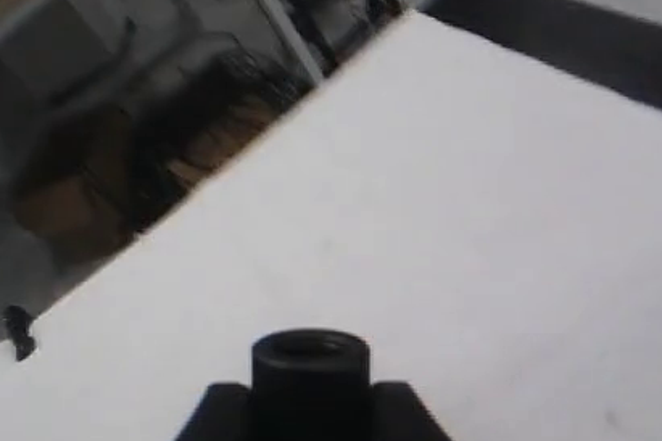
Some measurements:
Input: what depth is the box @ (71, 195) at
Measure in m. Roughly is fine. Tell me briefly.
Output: Seen from the camera, the box @ (71, 195) lies at a depth of 2.04 m.
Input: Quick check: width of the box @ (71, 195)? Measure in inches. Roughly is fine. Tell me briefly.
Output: Width-wise, the box @ (71, 195) comes in at 12 in.
